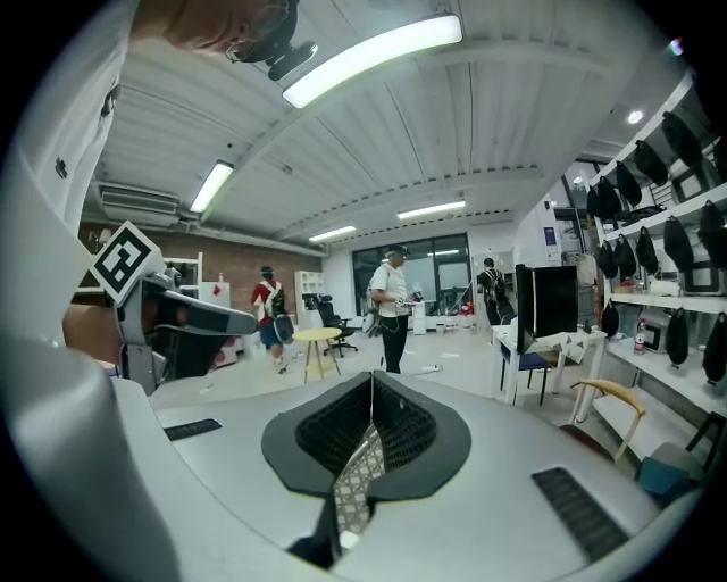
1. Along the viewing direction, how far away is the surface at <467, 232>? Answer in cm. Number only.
390.7
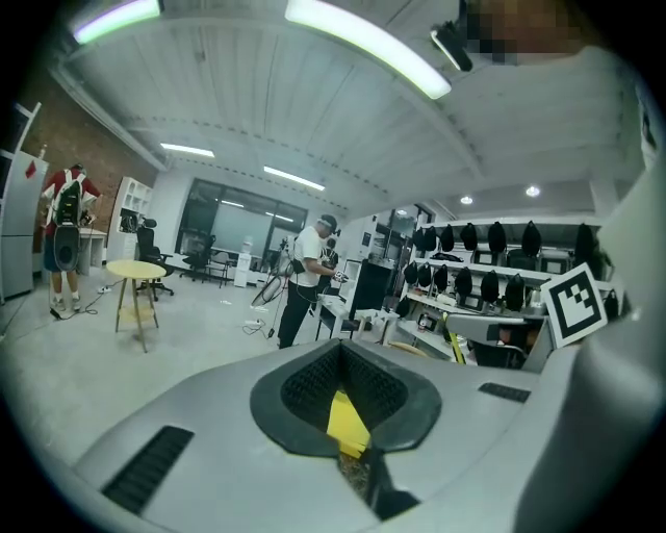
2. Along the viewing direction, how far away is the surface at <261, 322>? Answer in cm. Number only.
219.3
